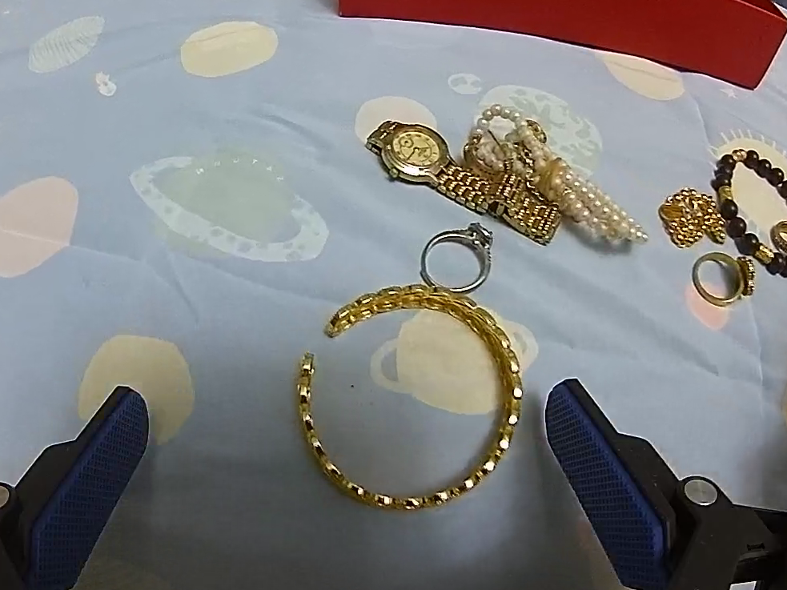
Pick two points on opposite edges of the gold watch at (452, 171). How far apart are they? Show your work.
Real span ≈ 6.9 cm
Endpoints: (370, 135), (560, 218)
Apparent span = sqrt((560 - 370)^2 + (218 - 135)^2) = 207 px
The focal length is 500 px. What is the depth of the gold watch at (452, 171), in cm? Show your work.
Distance = focal length * real span / apparent span = 500 * 6.9 / 207 = 16.7 cm
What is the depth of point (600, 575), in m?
0.09
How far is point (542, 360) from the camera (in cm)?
12.7
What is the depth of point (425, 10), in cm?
21.0
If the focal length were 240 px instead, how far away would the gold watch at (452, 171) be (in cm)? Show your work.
Distance = focal length * real span / apparent span = 240 * 6.9 / 207 = 8.0 cm
